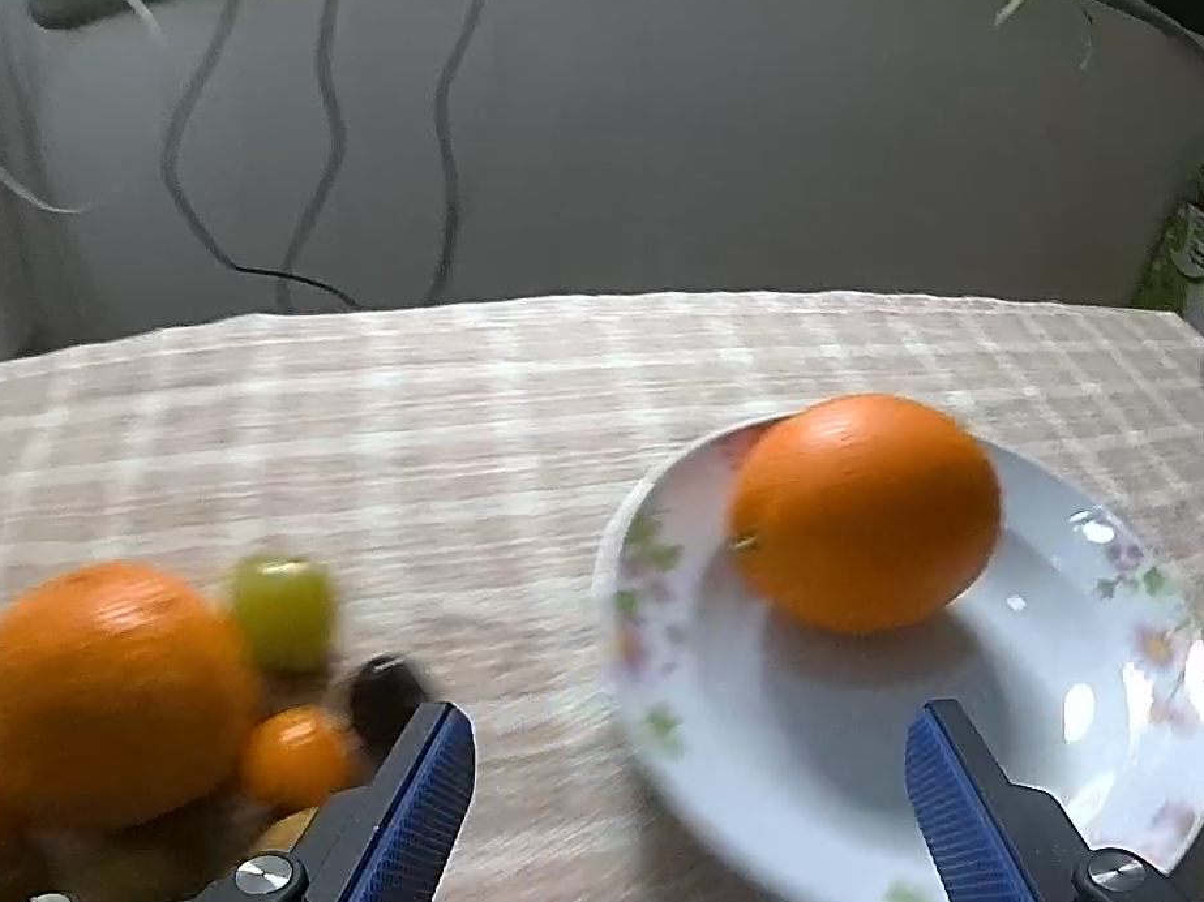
Prompt: Between saying the large orange at <869, 506> is on the photo's right and saying it is on the photo's left, which is accurate, the second or the first?
Response: The first

Prompt: Imagine arms parked at each side of the frame. Which arm, right or left, would need to stretch more to reach the large orange at <869, 506>?
Response: Left

